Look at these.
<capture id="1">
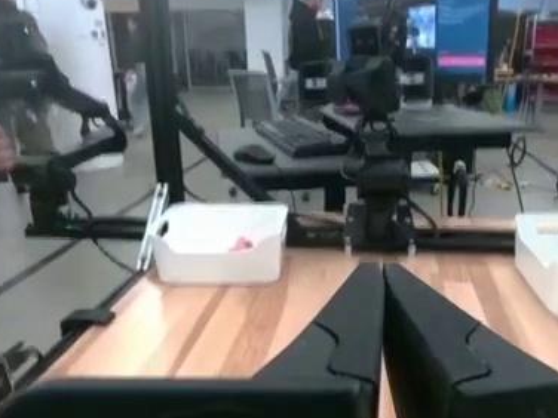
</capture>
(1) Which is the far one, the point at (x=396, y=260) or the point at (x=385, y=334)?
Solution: point at (x=396, y=260)
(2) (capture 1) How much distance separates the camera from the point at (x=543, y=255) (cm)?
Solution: 63.6
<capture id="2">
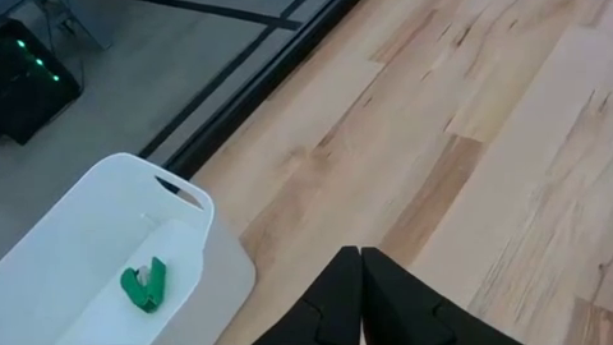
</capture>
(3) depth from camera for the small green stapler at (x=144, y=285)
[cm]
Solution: 30.7
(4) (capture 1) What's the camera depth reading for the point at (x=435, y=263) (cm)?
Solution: 76.4
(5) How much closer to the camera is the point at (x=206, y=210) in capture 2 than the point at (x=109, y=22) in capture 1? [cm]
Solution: 351.4
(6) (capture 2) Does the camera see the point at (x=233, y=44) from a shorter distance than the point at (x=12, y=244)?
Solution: no
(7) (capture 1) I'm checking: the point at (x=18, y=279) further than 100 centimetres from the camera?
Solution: yes
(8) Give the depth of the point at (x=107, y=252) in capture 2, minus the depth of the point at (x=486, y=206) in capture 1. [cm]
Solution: -294.7
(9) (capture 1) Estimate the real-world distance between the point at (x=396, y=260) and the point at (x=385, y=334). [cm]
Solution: 71.3
